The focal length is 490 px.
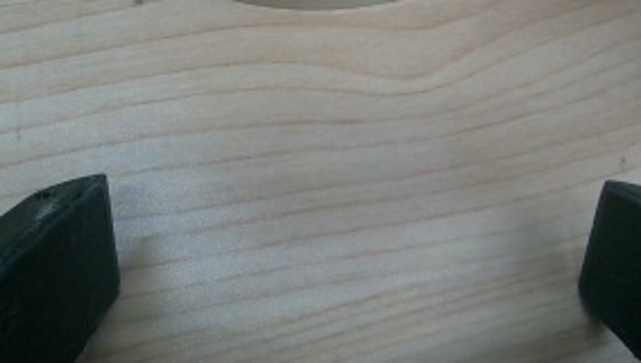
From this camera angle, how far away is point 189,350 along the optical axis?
9.2 centimetres

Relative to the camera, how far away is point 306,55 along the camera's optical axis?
12.2cm

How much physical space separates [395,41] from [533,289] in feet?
0.217

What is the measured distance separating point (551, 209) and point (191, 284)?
77 millimetres

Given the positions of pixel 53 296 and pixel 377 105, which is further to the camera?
pixel 377 105

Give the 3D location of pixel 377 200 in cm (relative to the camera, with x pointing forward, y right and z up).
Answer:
(10.6, 1.2, -0.4)

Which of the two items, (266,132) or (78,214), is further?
(266,132)

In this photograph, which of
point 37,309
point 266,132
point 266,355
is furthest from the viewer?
point 266,132

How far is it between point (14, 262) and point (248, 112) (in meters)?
0.064

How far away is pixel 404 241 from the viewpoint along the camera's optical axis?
0.102 meters

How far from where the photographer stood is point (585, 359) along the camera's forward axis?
0.306 feet

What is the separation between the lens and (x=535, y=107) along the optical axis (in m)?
0.117

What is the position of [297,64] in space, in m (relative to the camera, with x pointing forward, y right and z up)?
(0.120, -0.006, 0.029)

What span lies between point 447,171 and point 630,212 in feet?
0.130

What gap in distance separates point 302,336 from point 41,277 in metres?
0.047

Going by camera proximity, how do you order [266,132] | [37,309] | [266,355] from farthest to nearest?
[266,132] > [266,355] > [37,309]

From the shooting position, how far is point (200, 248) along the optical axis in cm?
10.0

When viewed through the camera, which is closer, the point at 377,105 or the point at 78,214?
the point at 78,214

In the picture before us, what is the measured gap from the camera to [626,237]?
0.077 meters

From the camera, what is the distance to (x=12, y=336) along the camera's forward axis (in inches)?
2.36

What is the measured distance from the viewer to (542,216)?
105 mm

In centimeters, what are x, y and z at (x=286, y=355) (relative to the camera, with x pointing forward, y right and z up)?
(9.2, -0.6, -3.2)

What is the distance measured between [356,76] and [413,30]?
0.021 m
